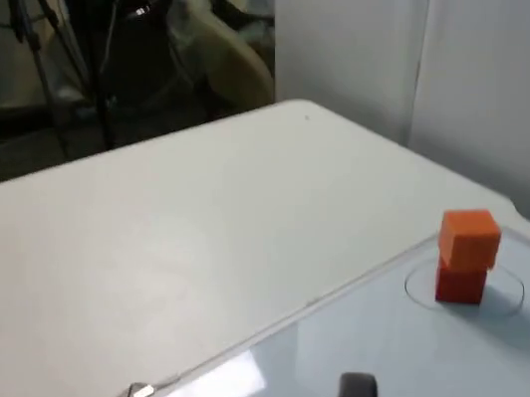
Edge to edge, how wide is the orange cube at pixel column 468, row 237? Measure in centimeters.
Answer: 6.4 centimetres
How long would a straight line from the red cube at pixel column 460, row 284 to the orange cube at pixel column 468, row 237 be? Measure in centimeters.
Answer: 6.4 centimetres
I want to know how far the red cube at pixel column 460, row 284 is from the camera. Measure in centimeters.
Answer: 65.7 centimetres
